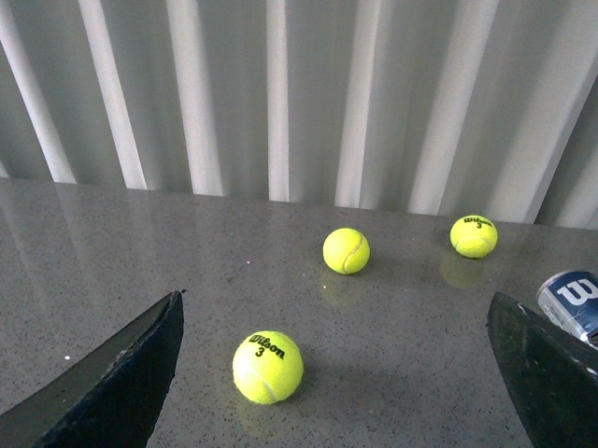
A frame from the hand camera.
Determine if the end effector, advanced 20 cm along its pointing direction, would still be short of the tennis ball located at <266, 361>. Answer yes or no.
No.
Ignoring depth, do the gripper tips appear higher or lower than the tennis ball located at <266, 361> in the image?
Higher.
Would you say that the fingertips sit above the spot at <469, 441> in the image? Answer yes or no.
Yes.
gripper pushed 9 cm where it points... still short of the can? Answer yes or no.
Yes.
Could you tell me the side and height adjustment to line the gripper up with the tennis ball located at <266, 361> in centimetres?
Left 3.8 cm, down 20.6 cm.
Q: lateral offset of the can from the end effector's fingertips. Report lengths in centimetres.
Right 24.7 cm.
